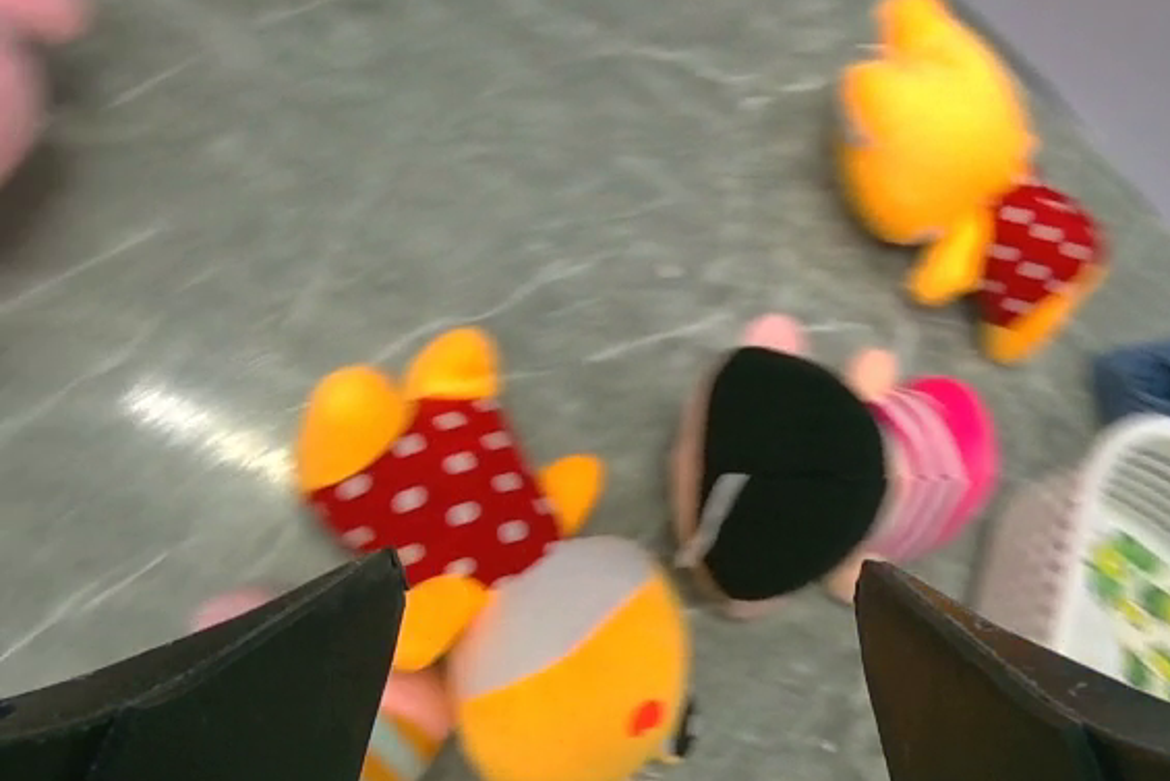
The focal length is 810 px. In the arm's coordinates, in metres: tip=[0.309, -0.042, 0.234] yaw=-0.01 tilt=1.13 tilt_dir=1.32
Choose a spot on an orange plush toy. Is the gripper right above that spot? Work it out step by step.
Orange plush toy: pixel (937, 143)
Going straight down, the gripper lands at: (448, 601)
Error right in the image ≈ 0.222 m
Error up in the image ≈ 0.232 m
Image right, in the arm's axes = (cos(yaw), sin(yaw)) = (cos(-0.01), sin(-0.01)) = (1.000, -0.010)
Image up, in the arm's axes = (-sin(yaw), cos(yaw)) = (0.010, 1.000)
Move = error right * image right + error up * image up = 0.222 * (1.000, -0.010) + 0.232 * (0.010, 1.000) = (0.224, 0.230) m
Target = tip + move = (0.309, -0.042) + (0.224, 0.230) = (0.533, 0.188) m
Distance to move = sqrt(0.224^2 + 0.230^2) = 0.321 m
Lined up (within 0.02 m)? 0.321 >= 0.02, so no
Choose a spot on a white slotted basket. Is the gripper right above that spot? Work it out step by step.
White slotted basket: pixel (1156, 479)
Going straight down, the gripper lands at: (448, 601)
Error right in the image ≈ 0.397 m
Error up in the image ≈ 0.081 m
Image right, in the arm's axes = (cos(yaw), sin(yaw)) = (cos(-0.01), sin(-0.01)) = (1.000, -0.010)
Image up, in the arm's axes = (-sin(yaw), cos(yaw)) = (0.010, 1.000)
Move = error right * image right + error up * image up = 0.397 * (1.000, -0.010) + 0.081 * (0.010, 1.000) = (0.398, 0.077) m
Target = tip + move = (0.309, -0.042) + (0.398, 0.077) = (0.707, 0.035) m
Distance to move = sqrt(0.398^2 + 0.077^2) = 0.405 m
Lined up (within 0.02 m)? 0.405 >= 0.02, so no
